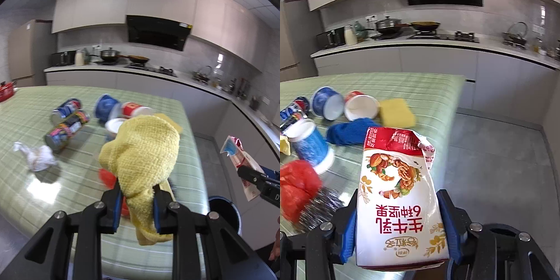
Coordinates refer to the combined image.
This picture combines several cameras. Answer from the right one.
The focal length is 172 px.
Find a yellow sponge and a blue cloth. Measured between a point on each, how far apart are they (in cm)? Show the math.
Yellow sponge: at (396, 112), depth ≈ 35.2 cm
Blue cloth: at (350, 130), depth ≈ 30.9 cm
Gap in the image plane ≈ 9.5 cm
Depth gap = 35.2 - 30.9 = 4.3 cm
Straight-line distance = √(gap in the image plane² + depth gap²) = √(9.5² + 4.3²) = 10.4 cm
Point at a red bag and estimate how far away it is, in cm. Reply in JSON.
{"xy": [297, 185], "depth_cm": 21.9}
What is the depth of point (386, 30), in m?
1.613
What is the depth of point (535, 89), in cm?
119.4
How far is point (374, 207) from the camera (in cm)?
9.6
